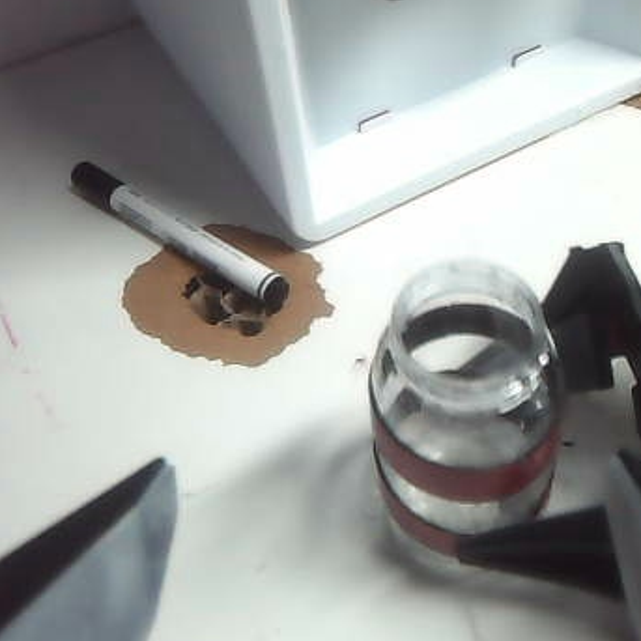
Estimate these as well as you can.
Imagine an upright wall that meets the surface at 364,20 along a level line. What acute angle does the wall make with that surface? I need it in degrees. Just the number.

5

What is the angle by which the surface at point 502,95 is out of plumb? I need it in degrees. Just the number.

87

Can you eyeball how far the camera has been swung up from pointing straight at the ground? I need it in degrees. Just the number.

35

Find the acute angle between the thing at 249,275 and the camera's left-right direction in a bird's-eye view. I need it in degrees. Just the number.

39

